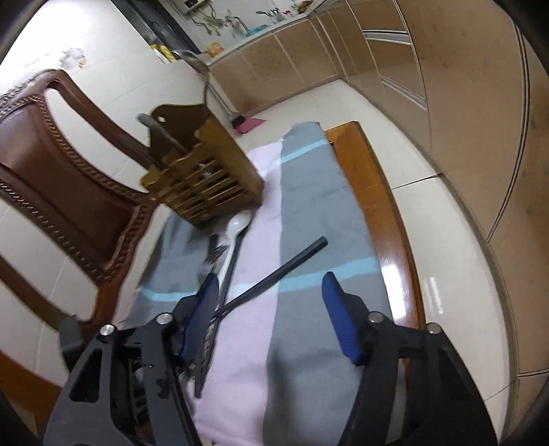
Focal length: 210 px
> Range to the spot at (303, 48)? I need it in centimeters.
From the viewpoint of this photo, the spot at (303, 48) is 147.6 cm away.
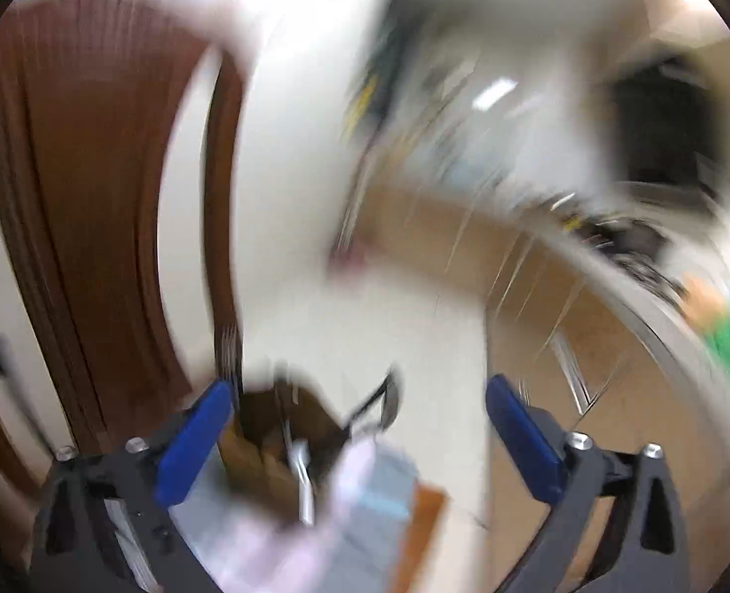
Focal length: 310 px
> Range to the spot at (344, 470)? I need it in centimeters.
From the viewpoint of this photo, the spot at (344, 470) is 40.4 cm away.
